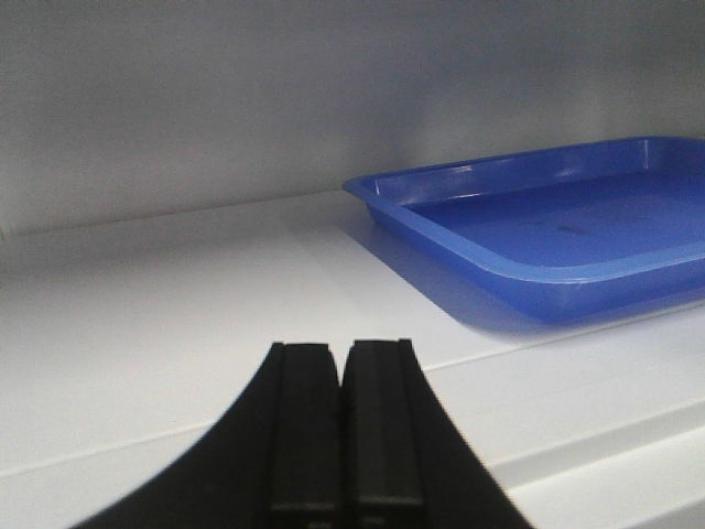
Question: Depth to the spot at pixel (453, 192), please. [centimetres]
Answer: ~47.0 cm

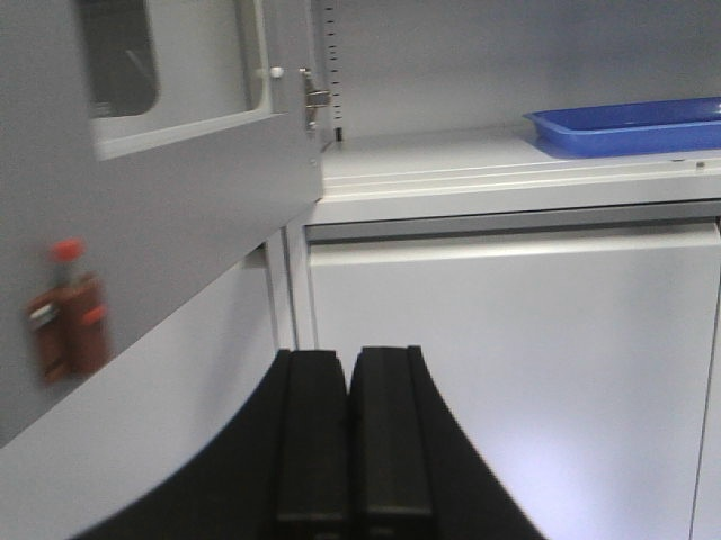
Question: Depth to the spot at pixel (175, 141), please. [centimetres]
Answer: ~30.6 cm

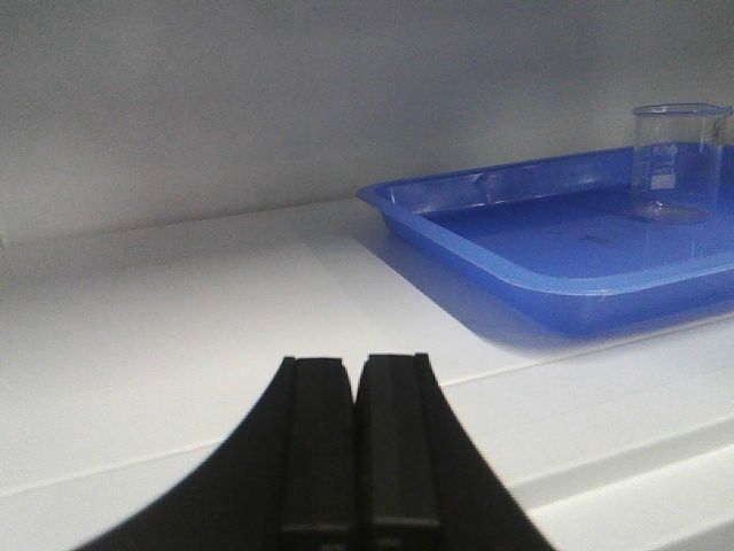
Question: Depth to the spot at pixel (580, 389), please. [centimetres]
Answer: ~21.1 cm

